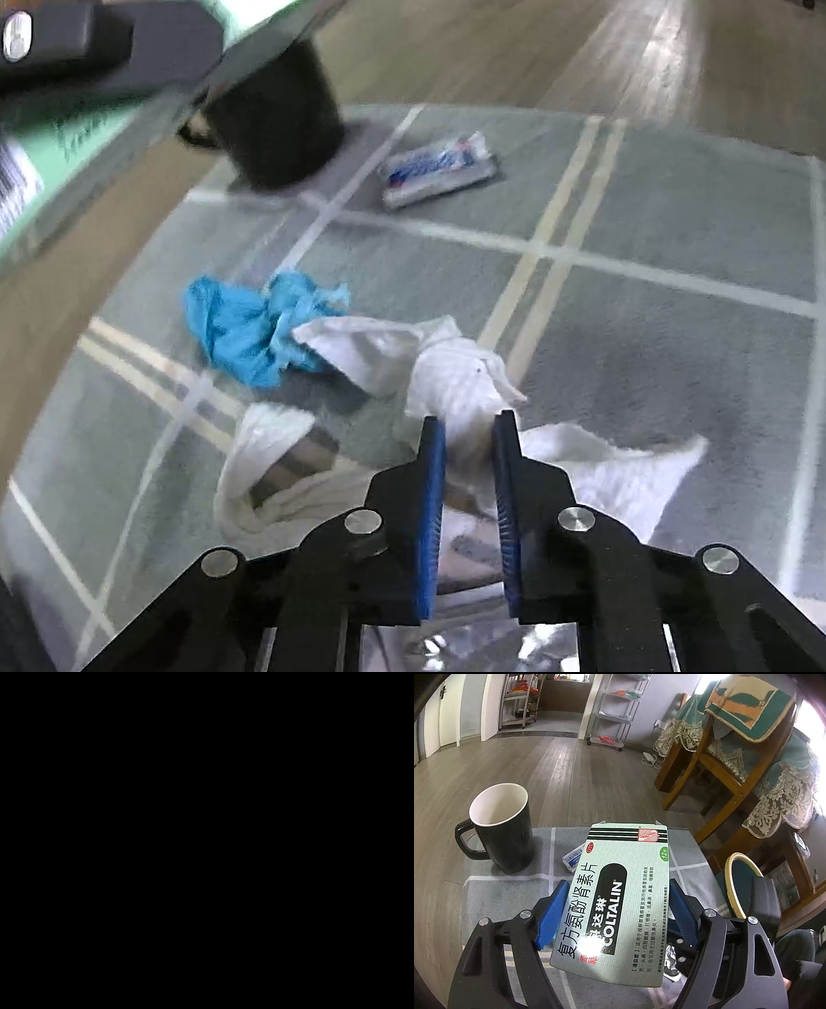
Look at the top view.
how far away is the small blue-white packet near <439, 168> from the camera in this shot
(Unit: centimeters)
Maybe 22.9 cm.
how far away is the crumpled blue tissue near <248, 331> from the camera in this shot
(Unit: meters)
About 0.180 m.
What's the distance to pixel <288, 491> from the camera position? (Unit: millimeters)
167 mm or so.
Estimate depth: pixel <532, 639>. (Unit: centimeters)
The camera is 11.4 cm from pixel <532, 639>.
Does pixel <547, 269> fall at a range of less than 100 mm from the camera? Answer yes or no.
No.
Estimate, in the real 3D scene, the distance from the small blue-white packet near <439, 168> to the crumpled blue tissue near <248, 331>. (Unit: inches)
Looks like 4.9 in.
